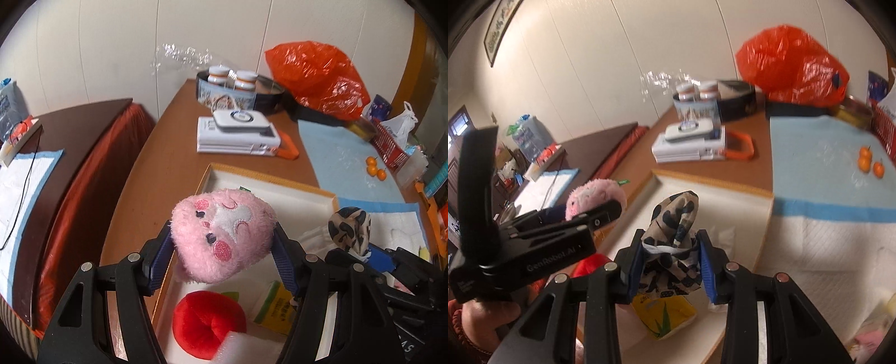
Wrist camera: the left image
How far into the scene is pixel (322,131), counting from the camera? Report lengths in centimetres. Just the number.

40.4

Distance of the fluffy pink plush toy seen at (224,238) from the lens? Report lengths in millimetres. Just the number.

89

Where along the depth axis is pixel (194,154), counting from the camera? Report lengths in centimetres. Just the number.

29.2

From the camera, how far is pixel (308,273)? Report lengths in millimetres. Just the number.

66

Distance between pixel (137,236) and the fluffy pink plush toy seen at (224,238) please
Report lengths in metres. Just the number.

0.149

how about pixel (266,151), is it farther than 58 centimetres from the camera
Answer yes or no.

No

